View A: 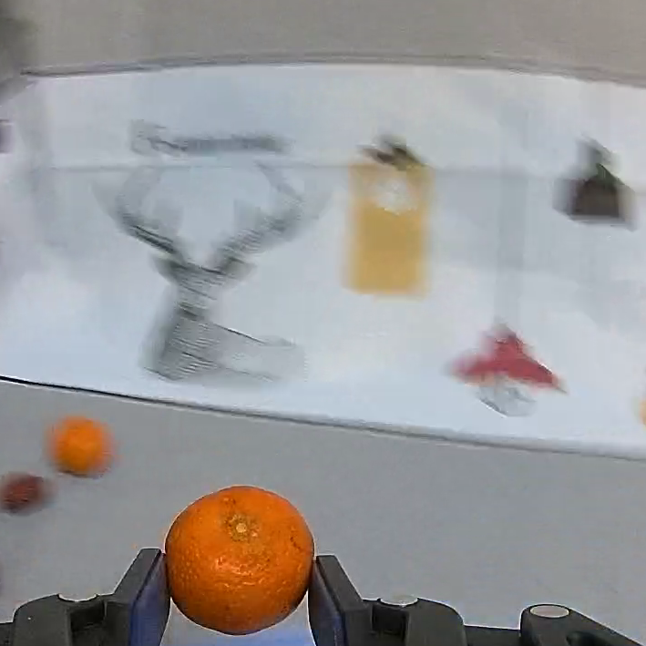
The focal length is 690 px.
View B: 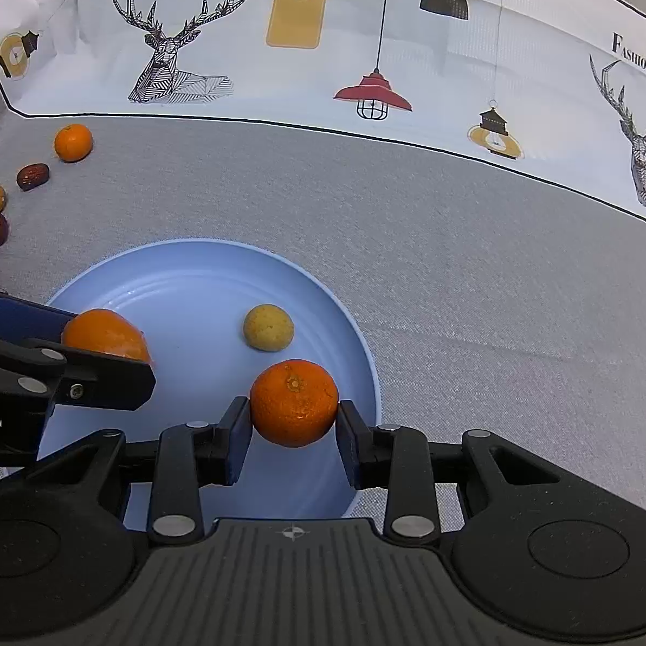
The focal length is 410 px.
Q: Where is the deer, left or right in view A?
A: left
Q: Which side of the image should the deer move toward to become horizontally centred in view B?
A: right
